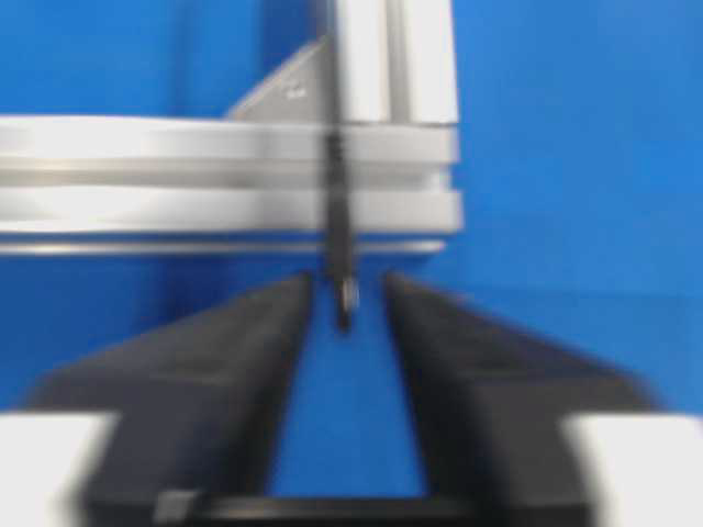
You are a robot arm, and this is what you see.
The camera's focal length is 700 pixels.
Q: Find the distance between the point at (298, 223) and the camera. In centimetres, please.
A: Approximately 18.0 centimetres
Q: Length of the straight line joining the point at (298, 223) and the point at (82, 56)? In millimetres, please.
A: Approximately 89 millimetres
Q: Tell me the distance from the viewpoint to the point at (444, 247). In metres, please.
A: Approximately 0.209 metres
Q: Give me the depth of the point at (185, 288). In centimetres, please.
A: Approximately 19.5 centimetres
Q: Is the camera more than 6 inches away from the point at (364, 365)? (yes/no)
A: Yes
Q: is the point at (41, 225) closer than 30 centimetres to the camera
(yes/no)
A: Yes
